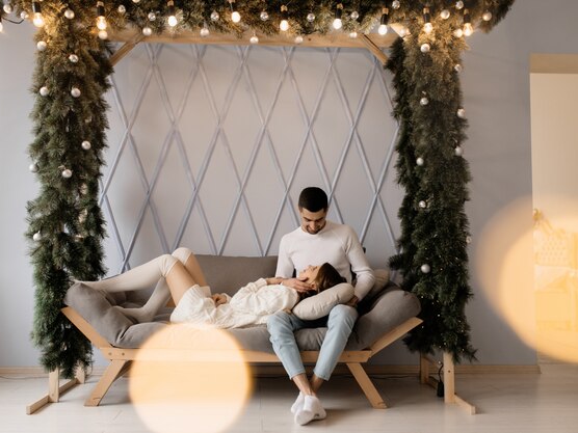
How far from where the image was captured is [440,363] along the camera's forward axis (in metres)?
3.20

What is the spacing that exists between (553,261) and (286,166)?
390 centimetres

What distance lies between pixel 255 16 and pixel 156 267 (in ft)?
4.57

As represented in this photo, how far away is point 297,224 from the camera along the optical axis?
361 centimetres

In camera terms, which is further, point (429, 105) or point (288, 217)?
point (288, 217)

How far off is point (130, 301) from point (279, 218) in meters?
1.03

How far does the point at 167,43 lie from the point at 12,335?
201 cm

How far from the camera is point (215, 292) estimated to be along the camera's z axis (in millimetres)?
3245

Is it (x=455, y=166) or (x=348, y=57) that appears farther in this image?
(x=348, y=57)

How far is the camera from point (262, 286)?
299cm

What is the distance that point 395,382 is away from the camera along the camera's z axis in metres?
3.30

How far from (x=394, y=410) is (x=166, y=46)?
98.3 inches

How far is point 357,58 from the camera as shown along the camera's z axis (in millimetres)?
3660

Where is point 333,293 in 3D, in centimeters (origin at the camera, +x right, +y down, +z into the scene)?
(21, 36, 272)

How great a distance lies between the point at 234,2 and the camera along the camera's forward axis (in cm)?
286

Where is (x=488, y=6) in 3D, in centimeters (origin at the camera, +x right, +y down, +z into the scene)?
(100, -106, 292)

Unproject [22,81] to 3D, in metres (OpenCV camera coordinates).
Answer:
(-1.63, -0.82, 3.47)

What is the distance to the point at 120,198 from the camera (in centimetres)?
352

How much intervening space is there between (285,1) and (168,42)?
898 millimetres

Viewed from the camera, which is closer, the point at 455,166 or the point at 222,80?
the point at 455,166

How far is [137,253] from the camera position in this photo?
3.52 m
